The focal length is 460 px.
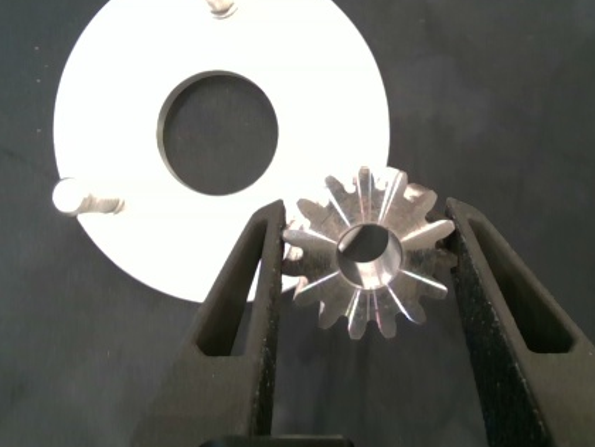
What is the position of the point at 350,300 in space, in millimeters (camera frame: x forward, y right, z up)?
(110, 13, -18)

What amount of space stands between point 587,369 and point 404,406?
0.14 meters

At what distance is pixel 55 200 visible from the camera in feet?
0.57

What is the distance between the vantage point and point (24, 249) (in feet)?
0.69

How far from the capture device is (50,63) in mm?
204

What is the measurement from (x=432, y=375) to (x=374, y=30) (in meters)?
0.15

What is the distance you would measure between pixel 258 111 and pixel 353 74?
4.2 centimetres

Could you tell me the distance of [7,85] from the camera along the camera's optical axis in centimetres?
20.6

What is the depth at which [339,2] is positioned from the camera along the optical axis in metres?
0.19

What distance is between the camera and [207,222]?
19.4 centimetres

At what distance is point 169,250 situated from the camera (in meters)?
0.20

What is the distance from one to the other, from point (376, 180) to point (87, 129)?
5.58 inches

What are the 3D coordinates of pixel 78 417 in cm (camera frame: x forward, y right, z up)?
(21.0, -9.9, -8.8)

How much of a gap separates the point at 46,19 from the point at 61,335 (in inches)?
5.41

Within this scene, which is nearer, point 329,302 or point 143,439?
point 143,439

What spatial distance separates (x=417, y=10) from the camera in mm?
186

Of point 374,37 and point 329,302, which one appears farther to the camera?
point 374,37

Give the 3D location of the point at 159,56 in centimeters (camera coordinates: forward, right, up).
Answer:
(19.4, -5.6, 6.9)

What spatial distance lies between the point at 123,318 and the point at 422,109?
156 mm

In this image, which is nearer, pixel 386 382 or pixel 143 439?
pixel 143 439

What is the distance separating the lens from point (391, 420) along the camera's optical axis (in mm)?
194

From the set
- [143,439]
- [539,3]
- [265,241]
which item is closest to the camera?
[143,439]

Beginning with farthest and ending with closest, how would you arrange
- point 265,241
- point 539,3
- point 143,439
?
point 539,3
point 265,241
point 143,439
